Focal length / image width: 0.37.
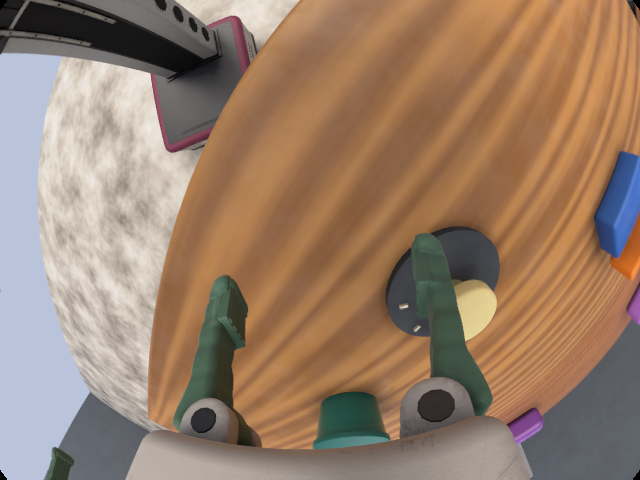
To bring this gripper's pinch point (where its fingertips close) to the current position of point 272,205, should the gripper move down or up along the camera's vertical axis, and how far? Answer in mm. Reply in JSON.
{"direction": "up", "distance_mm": 50}

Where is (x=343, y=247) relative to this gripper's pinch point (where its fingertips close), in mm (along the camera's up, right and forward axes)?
(15, 19, 74)

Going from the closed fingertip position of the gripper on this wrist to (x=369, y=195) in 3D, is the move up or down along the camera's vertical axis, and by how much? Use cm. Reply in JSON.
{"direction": "up", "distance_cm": 5.7}

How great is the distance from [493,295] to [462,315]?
34 millimetres

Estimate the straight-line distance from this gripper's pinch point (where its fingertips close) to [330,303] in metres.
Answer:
0.108

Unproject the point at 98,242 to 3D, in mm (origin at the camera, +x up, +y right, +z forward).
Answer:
(-17, -1497, 1110)

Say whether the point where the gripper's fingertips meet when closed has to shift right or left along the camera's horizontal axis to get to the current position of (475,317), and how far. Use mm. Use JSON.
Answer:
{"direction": "right", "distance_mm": 136}

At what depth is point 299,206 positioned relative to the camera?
0.634 ft

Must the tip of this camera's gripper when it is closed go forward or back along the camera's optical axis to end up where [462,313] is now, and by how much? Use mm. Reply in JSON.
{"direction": "forward", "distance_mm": 35}

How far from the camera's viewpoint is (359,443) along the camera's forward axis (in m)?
0.245

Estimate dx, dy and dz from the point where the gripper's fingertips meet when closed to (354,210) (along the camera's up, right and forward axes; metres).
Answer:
(0.046, 0.027, 0.060)

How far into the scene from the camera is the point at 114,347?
159.6 centimetres

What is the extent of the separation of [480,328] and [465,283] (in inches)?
2.21

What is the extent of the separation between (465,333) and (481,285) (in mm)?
51

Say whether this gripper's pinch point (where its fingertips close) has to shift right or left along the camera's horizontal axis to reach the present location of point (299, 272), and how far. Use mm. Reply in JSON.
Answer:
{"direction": "left", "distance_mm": 21}

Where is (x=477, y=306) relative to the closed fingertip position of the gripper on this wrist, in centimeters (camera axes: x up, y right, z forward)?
(-3.6, 13.3, 3.3)

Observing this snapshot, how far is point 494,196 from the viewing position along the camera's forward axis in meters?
0.184

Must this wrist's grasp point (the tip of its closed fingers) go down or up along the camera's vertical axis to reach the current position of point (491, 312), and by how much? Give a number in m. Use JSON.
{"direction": "down", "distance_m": 0.045}

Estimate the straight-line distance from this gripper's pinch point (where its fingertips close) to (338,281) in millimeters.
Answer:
91

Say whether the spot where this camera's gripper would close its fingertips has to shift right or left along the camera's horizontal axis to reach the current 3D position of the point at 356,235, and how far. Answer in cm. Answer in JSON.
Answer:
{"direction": "right", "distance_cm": 2.9}
